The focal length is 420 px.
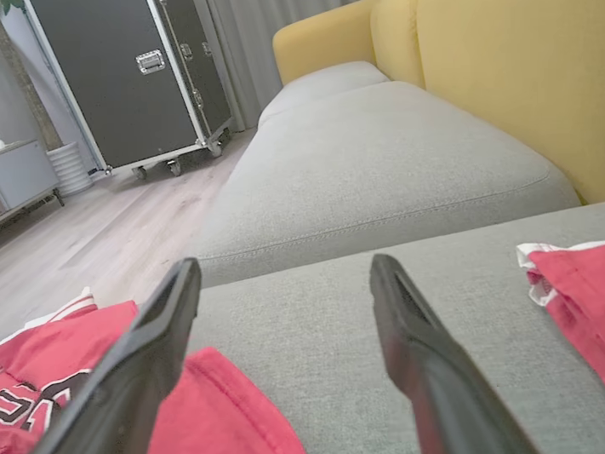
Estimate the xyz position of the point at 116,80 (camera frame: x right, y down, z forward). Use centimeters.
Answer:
(-110.4, -86.8, 244.3)

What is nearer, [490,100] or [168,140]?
[490,100]

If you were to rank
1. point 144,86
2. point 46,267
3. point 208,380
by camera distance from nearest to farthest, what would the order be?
point 208,380
point 46,267
point 144,86

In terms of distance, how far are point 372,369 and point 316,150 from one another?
24.09 inches

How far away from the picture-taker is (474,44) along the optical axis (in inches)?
35.30

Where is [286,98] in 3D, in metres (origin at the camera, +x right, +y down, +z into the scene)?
(-0.076, -0.588, 1.937)

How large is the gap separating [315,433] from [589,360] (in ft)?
0.477

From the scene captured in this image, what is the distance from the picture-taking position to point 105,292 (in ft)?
4.593

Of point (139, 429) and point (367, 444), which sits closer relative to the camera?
point (139, 429)

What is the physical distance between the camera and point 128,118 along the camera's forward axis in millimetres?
2533

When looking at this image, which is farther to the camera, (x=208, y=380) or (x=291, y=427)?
(x=208, y=380)

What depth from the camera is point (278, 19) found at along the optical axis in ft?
10.790

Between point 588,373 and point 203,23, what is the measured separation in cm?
361.9

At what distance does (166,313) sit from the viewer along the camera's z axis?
8.5 cm

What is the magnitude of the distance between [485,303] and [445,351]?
0.228m

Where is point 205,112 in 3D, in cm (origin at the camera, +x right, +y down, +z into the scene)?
(-62.8, -73.6, 270.0)

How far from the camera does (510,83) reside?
2.422 feet

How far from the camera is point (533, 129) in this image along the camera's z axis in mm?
681

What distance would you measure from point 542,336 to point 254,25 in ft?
11.542

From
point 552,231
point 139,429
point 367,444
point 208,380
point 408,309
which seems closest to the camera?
point 139,429

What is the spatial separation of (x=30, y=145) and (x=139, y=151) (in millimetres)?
763

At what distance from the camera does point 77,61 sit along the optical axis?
2.405 meters

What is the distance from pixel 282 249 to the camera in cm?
58.3
